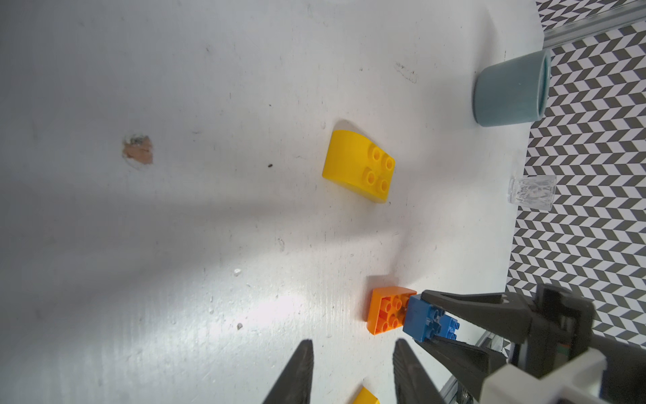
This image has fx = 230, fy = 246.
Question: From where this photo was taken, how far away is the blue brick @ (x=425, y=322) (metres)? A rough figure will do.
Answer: Around 0.20 metres

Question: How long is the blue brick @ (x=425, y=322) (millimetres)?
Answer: Around 51 millimetres

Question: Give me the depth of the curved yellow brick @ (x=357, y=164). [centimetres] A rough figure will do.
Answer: Around 16 centimetres

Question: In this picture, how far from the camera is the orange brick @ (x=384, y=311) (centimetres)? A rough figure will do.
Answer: Around 20 centimetres

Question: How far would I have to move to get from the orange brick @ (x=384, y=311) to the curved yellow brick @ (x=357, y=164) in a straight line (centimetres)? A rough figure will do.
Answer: Around 12 centimetres

